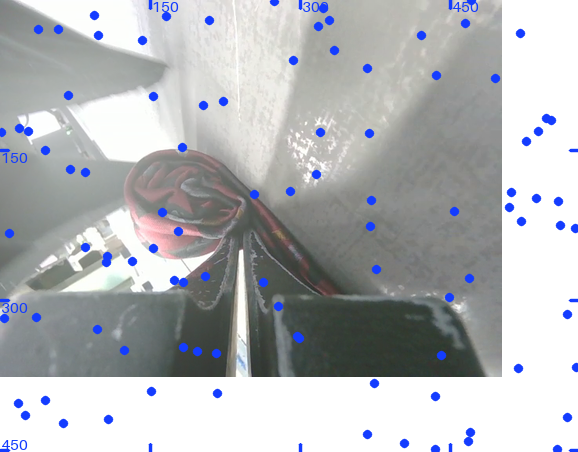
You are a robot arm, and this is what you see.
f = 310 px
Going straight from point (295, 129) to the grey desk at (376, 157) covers 0.027 m.
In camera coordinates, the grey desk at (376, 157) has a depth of 0.075 m.
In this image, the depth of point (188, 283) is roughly 0.082 m.
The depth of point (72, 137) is 0.462 m.
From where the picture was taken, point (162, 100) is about 0.164 m away.
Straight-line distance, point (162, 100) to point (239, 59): 0.079 m.
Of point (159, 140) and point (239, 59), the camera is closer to point (239, 59).
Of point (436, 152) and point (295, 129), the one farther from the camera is point (295, 129).
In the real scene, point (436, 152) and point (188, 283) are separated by 0.067 m, point to point.
